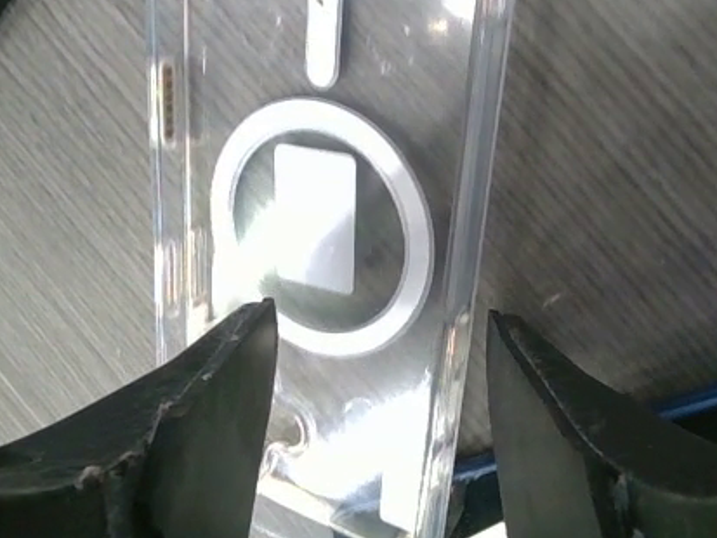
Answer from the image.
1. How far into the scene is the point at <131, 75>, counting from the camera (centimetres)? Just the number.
17.5
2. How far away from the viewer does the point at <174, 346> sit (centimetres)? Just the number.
20.1
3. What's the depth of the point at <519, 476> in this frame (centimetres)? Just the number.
11.1
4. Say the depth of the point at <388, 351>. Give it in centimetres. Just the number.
16.6
